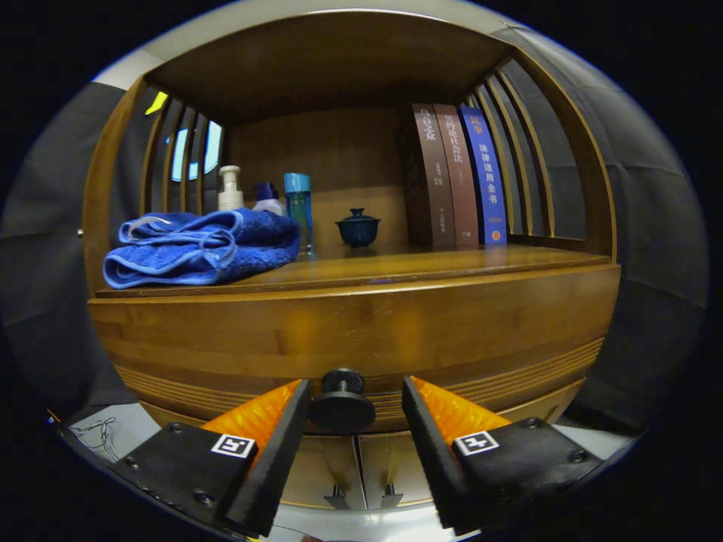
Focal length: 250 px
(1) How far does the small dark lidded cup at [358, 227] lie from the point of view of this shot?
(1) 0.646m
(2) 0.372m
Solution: (2) 0.372m
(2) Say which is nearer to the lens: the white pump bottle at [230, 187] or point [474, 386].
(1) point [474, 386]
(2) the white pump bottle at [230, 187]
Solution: (1) point [474, 386]
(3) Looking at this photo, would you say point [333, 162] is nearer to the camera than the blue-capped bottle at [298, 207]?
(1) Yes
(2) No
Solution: (2) No
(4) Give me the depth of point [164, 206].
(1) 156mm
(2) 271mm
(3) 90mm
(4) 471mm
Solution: (2) 271mm
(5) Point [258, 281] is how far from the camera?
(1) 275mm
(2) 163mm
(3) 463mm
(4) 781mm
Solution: (2) 163mm
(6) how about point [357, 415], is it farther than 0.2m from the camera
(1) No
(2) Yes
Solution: (1) No
